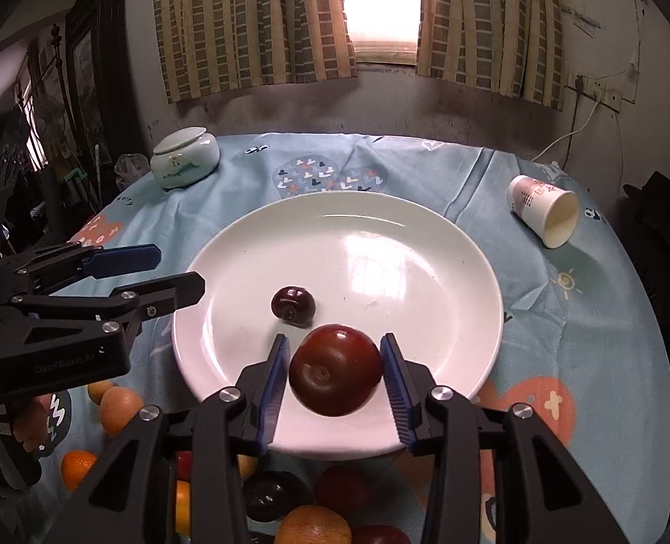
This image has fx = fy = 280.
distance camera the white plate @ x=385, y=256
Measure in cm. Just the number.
25.6
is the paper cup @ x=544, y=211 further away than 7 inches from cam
yep
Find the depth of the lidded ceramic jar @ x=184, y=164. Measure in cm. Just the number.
39.9
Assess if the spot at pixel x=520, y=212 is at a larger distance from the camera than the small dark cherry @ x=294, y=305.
yep
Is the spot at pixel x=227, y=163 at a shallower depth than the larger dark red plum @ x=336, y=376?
nope
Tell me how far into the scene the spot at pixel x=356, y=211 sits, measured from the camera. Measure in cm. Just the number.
28.7
